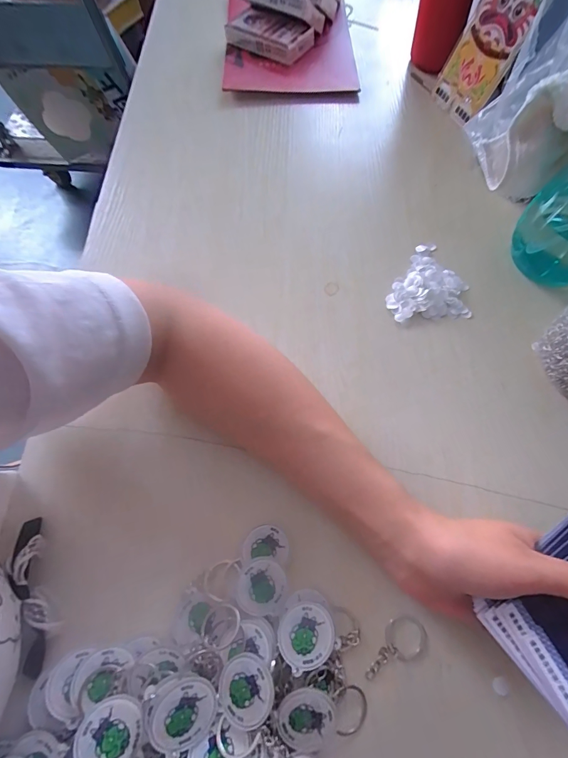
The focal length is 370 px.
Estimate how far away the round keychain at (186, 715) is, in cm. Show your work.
Endpoints: (183, 676), (183, 752)
True size ≈ 4.1 cm
Size in pixels = 752 − 676 = 76 px
Distance = focal length × true size ÷ size in pixels = 370 × 4.1 ÷ 76 = 20.0 cm
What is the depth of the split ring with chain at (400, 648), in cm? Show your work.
Endpoints: (365, 672), (427, 644)
True size ≈ 4.3 cm
Size in pixels = √((427 − 365)² + (672 − 644)²) = 68 px
Distance = focal length × true size ÷ size in pixels = 370 × 4.3 ÷ 68 = 23.4 cm
